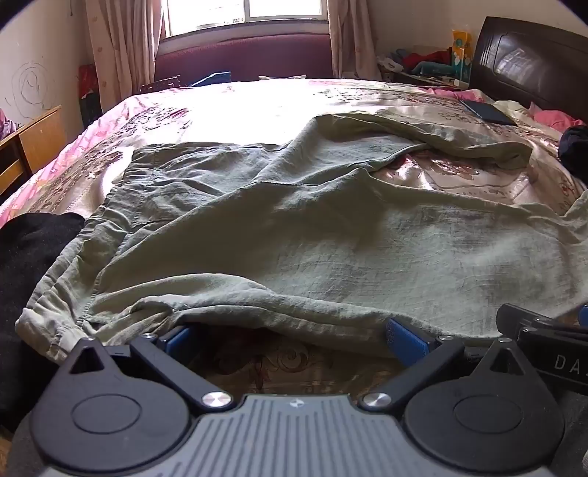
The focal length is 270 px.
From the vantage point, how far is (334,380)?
0.501ft

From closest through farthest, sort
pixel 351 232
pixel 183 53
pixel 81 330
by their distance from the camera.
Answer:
pixel 81 330
pixel 351 232
pixel 183 53

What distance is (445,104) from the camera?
74.5cm

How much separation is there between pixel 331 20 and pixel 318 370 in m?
2.226

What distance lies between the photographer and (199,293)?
0.558 ft

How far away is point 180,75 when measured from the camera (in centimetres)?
162.9

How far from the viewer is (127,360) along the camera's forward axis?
0.249 feet

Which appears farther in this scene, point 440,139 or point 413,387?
point 440,139

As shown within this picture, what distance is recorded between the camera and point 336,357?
15.9 centimetres

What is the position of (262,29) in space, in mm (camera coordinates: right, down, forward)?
(-266, -1760, 1595)

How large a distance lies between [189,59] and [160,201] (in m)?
2.078

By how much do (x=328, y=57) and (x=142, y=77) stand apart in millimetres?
1443

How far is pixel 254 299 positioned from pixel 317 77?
84.68 inches

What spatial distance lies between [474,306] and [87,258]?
0.336m

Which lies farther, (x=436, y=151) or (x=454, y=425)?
(x=436, y=151)

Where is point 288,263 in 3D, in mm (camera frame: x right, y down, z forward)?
(-6, 8, 224)

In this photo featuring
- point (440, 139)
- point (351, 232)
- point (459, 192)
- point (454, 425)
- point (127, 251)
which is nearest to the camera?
point (454, 425)

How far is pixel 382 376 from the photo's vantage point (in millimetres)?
152

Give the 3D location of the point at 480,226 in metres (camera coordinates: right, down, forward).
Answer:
(0.200, -0.030, 0.250)

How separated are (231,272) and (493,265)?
232 millimetres

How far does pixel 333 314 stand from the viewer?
145 millimetres

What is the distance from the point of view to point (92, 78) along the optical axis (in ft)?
4.616
